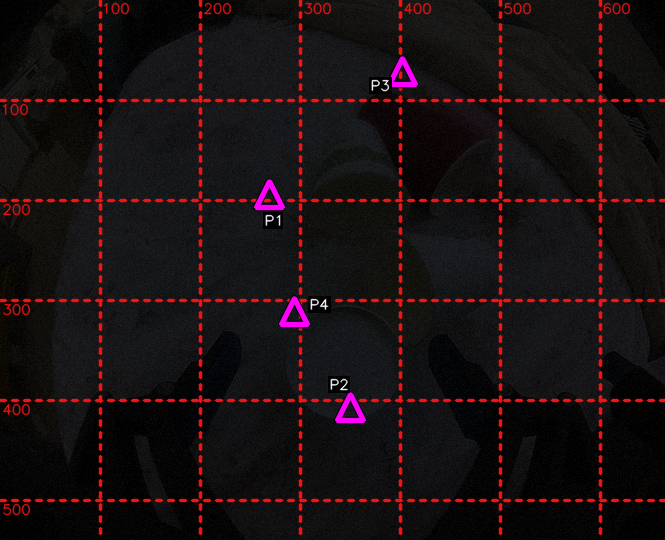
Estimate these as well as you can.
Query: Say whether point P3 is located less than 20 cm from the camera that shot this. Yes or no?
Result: No
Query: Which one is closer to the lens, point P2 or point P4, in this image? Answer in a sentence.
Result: Point P2 is the nearer one.
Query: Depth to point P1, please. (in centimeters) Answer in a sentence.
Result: It's about 21 cm away.
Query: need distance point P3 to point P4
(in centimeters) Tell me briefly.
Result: Somewhere around 40 cm.
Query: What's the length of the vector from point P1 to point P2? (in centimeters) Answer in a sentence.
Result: That's roughly 18 cm.
